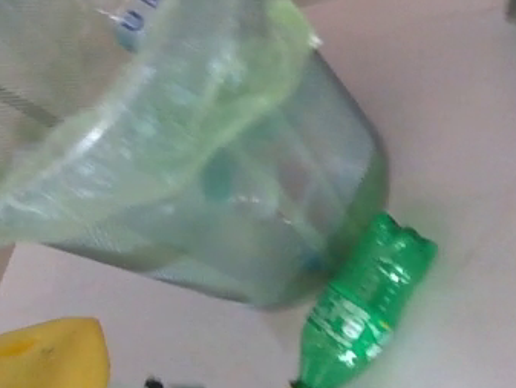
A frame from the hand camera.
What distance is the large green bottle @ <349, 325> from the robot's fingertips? Roughly 337 mm.
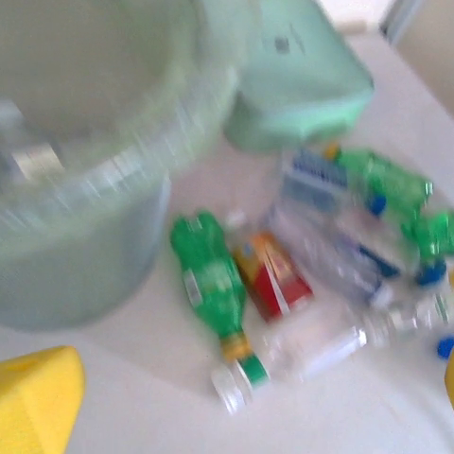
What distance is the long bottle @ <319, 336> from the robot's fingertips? Roughly 317 mm.
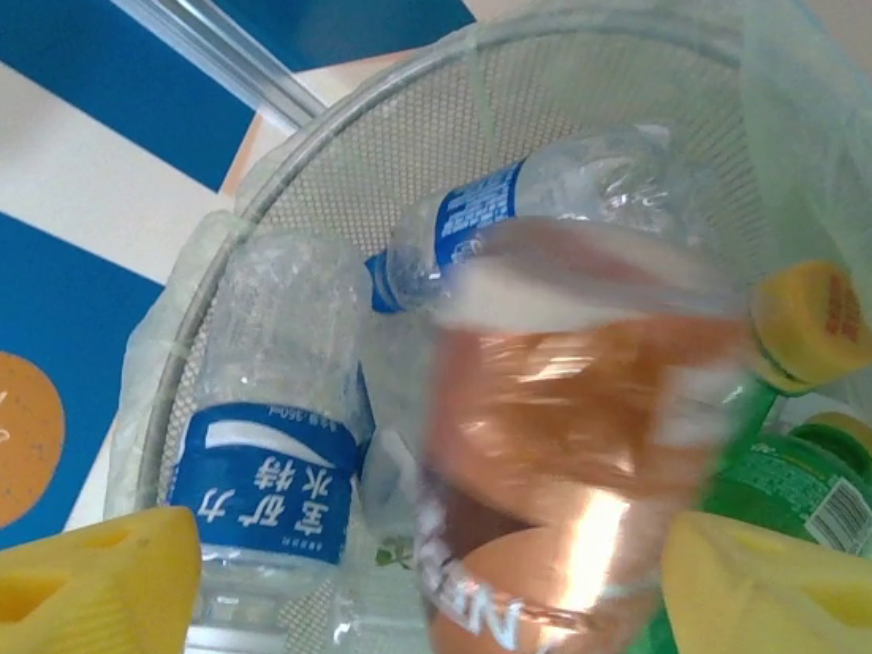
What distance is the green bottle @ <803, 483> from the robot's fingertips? Roughly 150 mm.
